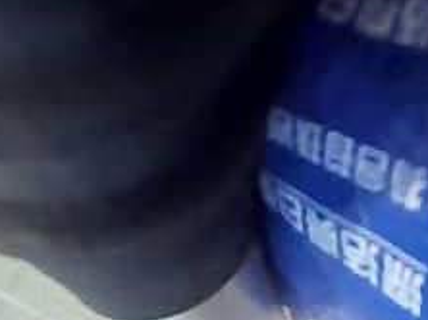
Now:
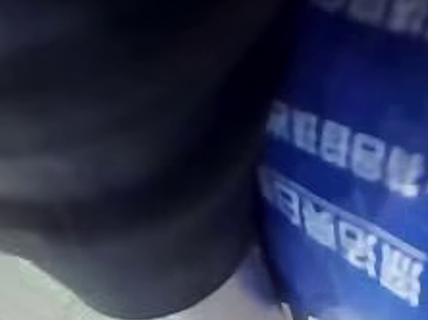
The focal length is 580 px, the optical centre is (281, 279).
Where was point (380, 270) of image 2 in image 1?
moved
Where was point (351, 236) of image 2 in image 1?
moved
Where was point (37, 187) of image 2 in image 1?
on the gripper
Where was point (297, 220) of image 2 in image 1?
moved
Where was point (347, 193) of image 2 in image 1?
moved
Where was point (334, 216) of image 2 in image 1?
moved
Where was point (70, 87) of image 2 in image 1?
on the gripper
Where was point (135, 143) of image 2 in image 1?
on the gripper
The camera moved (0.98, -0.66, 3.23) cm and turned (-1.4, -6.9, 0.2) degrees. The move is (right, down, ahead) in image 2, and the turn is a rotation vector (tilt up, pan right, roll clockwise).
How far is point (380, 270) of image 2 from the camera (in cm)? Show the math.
Match in image 1: it moved, so can't triangulate
Estimated depth ≈ 7.4 cm
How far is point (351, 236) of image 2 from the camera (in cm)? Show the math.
Match in image 1: it moved, so can't triangulate
Estimated depth ≈ 7.4 cm
